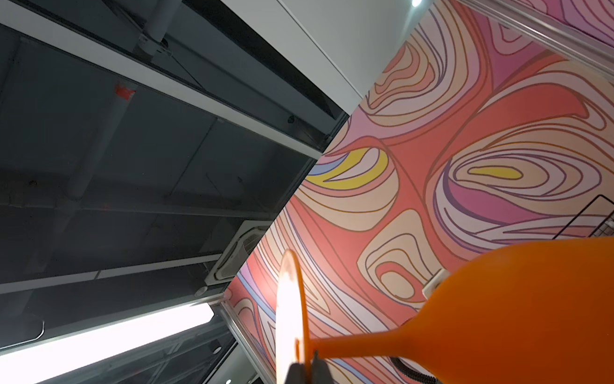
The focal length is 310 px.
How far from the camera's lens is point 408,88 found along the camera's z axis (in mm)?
780

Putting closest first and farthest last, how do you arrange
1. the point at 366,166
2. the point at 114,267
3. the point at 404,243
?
the point at 404,243 < the point at 366,166 < the point at 114,267

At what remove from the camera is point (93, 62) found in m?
1.329

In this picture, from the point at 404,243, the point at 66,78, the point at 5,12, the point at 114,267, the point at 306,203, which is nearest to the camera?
the point at 404,243

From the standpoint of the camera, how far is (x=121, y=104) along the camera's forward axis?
1.600m

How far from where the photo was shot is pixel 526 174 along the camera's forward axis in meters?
0.654

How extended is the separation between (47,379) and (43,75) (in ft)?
6.516

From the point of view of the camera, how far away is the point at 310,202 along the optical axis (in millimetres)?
878

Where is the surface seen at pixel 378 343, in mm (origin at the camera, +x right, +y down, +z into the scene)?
(29, 57, 124)

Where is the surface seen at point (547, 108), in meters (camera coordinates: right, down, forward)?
(0.496, -0.160, 0.648)

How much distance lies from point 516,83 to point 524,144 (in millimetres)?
126

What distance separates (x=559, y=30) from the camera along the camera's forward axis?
63.0cm

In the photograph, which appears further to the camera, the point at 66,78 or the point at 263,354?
the point at 66,78

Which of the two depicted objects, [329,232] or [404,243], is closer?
[404,243]

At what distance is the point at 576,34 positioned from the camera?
61.5cm

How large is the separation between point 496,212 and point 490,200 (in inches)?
1.02

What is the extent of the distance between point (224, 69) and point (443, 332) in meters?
2.606

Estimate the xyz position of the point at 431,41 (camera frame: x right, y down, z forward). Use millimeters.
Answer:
(301, -338, 765)

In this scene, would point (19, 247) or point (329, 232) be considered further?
point (19, 247)

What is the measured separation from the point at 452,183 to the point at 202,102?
1533 millimetres

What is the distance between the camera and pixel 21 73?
180.7cm

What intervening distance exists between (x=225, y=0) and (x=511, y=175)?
5.094ft

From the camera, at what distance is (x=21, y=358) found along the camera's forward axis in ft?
1.691
